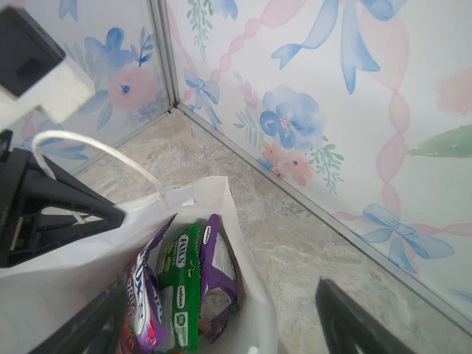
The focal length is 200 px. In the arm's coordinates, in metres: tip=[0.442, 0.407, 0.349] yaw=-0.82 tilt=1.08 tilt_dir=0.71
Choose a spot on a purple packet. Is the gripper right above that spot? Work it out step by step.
Purple packet: pixel (219, 286)
Spot straight below the gripper: (209, 315)
Gap right in the image ≈ 0.010 m
Gap up in the image ≈ 0.027 m
Image right, in the arm's axes = (cos(yaw), sin(yaw)) = (cos(-0.82), sin(-0.82)) = (0.682, -0.731)
Image up, in the arm's axes = (-sin(yaw), cos(yaw)) = (0.731, 0.682)
Move = gap right · image right + gap up · image up = 0.010 · (0.682, -0.731) + 0.027 · (0.731, 0.682) = (0.027, 0.011) m
Goal = tip + move = (0.442, 0.407) + (0.027, 0.011) = (0.469, 0.418) m
Length of the move = √(0.027² + 0.011²) = 0.029 m
Lined up (within 0.02 m)? 0.029 ≥ 0.02, so no
